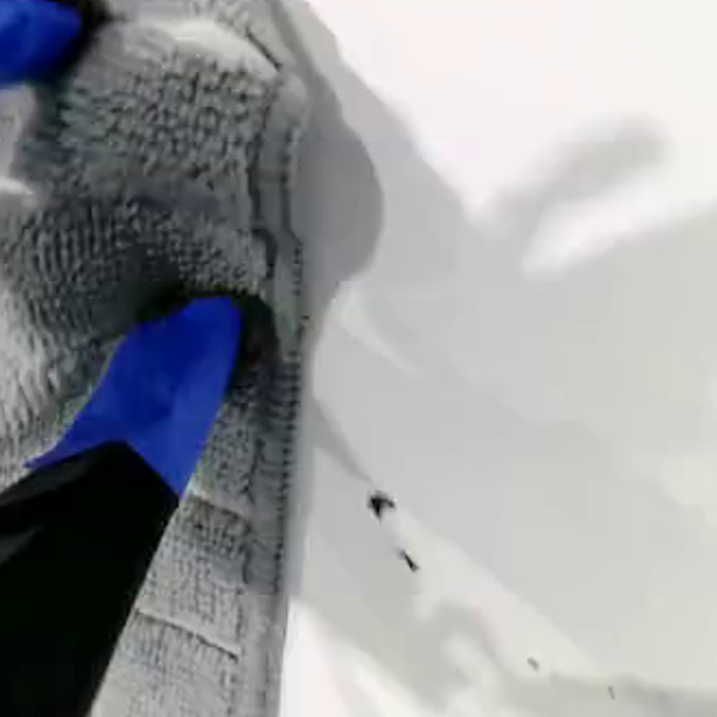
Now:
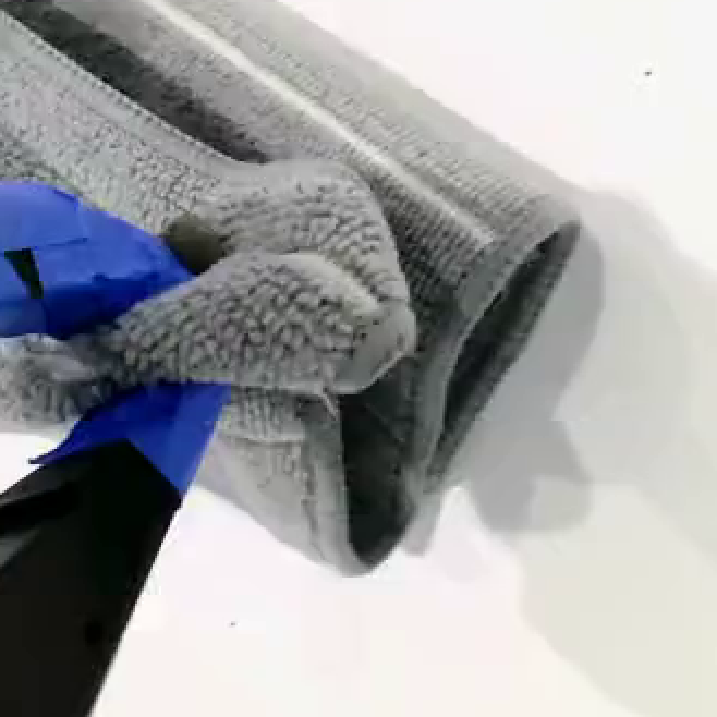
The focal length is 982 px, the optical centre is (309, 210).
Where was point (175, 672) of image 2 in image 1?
out of view
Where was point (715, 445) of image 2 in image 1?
out of view
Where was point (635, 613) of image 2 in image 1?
out of view
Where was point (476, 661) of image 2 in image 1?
out of view
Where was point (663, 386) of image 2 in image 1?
out of view
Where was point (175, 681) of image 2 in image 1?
out of view
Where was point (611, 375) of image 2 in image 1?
out of view
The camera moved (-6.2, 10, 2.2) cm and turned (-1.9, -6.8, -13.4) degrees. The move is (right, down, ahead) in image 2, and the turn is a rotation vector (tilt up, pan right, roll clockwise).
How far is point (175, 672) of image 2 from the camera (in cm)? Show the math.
Match in image 1: out of view, so can't triangulate
Depth ~ 24.7 cm
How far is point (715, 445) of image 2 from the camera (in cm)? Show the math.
Match in image 1: out of view, so can't triangulate
Depth ~ 16.5 cm
